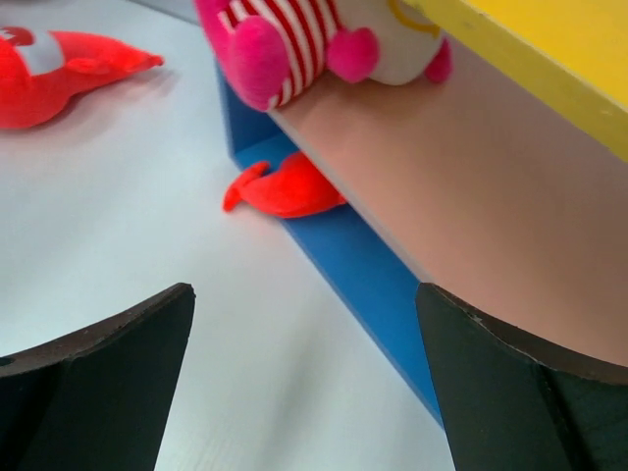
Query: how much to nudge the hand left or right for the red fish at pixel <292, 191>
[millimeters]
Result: left 15
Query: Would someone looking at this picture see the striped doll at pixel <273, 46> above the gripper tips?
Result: yes
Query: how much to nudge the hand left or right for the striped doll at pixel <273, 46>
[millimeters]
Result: left 20
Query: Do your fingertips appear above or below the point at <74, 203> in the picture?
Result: below
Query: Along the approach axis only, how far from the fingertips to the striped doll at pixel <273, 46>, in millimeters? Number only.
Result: 151
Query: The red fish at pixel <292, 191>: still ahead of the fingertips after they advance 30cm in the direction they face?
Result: no
